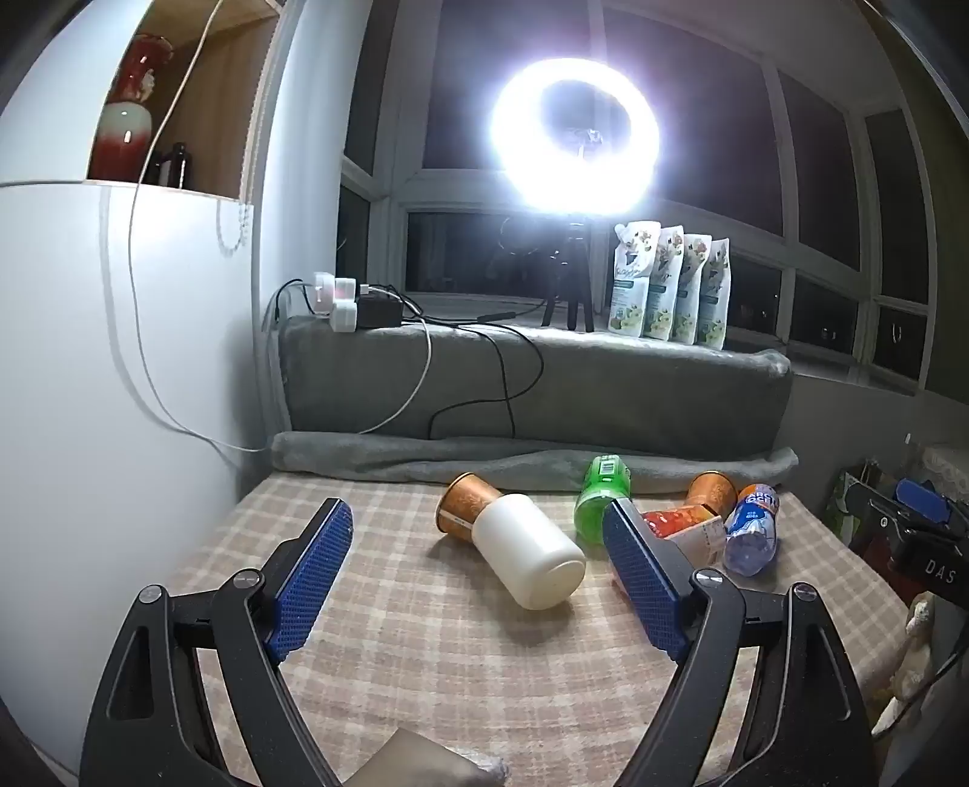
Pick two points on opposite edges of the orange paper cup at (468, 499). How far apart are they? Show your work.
True span ≈ 6.8 cm
Edge pixels: (446, 533), (482, 479)
Span in the image = √((482 − 446)² + (533 − 479)²) = 65 px
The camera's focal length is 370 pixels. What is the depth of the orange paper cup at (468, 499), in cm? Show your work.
Distance from the camera = focal length × true span ÷ span in the image = 370 × 6.8 ÷ 65 = 38.7 cm
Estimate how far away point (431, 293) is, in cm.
125.4
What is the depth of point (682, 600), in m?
0.07
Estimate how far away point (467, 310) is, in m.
1.22
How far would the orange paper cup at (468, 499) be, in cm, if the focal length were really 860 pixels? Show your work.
Distance from the camera = focal length × true span ÷ span in the image = 860 × 6.8 ÷ 65 = 90.0 cm
